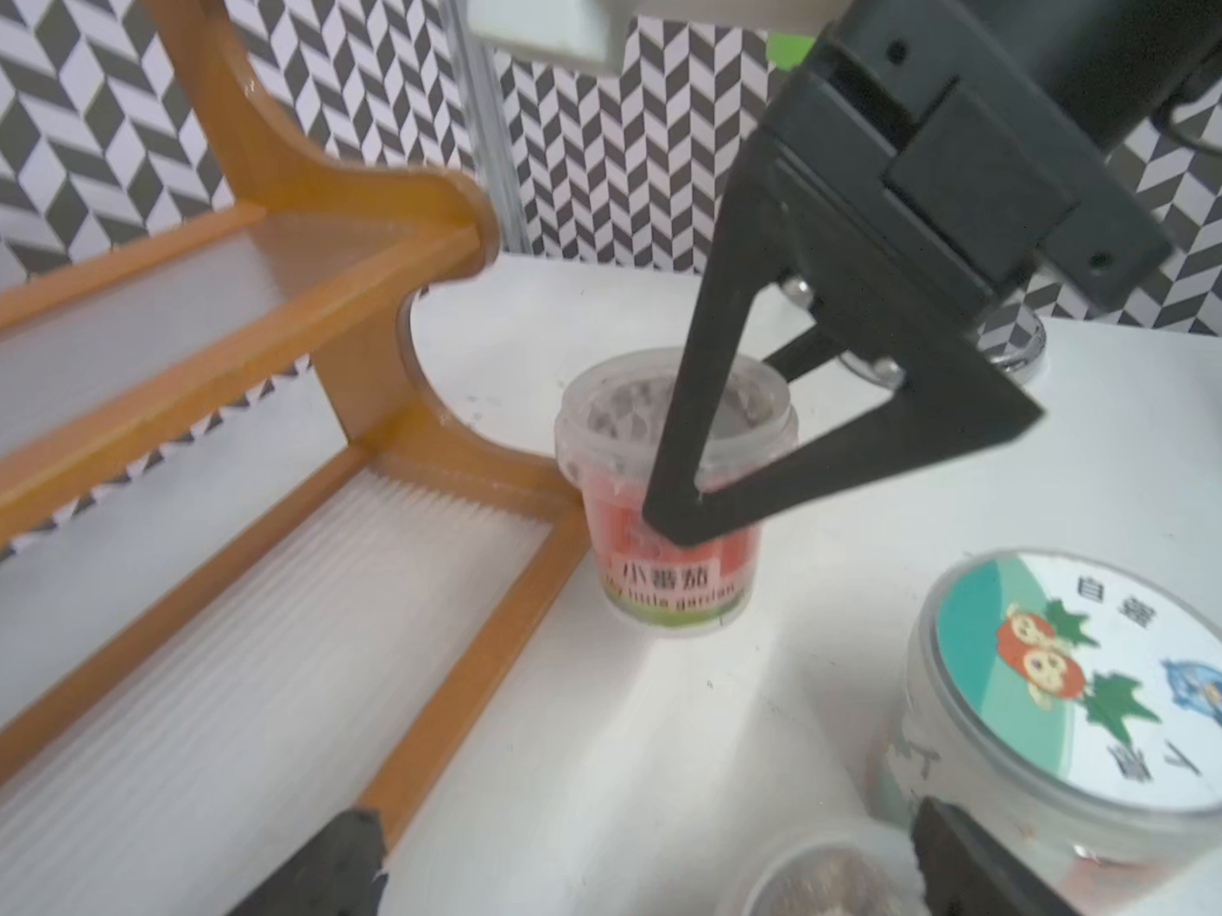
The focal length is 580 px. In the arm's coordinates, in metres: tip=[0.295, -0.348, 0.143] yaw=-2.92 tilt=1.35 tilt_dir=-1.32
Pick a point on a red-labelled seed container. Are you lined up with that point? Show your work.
Red-labelled seed container: at (675, 589)
Going straight down, the gripper lands: below the picture
Offset right in the picture ≈ 0.016 m
Offset up in the picture ≈ 0.077 m
Picture right, in the arm's axes = (cos(yaw), sin(yaw)) = (cos(-2.92), sin(-2.92)) = (-0.976, -0.220)
Picture up, in the arm's axes = (-sin(yaw), cos(yaw)) = (0.220, -0.976)
Move = offset right × picture right + offset up × picture up = 0.016 × (-0.976, -0.220) + 0.077 × (0.220, -0.976) = (0.001, -0.079) m
New position = tip + move = (0.295, -0.348) + (0.001, -0.079) = (0.296, -0.427) m
Length of the move = √(0.001² + (-0.079)²) = 0.079 m
Lined up (within 0.02 m)? 0.079 ≥ 0.02, so no
